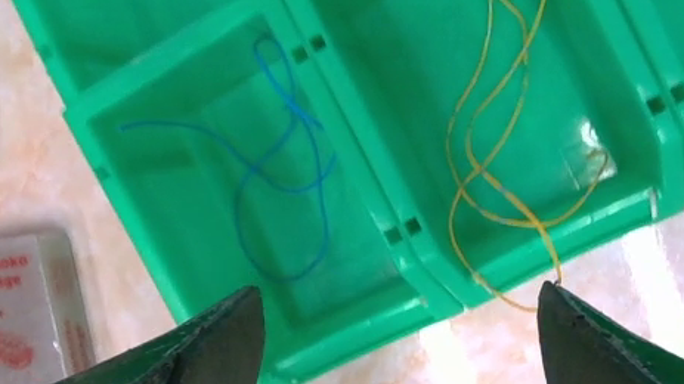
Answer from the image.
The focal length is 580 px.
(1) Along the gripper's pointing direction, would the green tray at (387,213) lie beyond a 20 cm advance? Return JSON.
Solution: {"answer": false}
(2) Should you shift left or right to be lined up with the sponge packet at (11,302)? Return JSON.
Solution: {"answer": "left"}
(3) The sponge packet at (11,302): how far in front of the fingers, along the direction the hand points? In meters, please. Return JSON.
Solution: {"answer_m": 0.108}
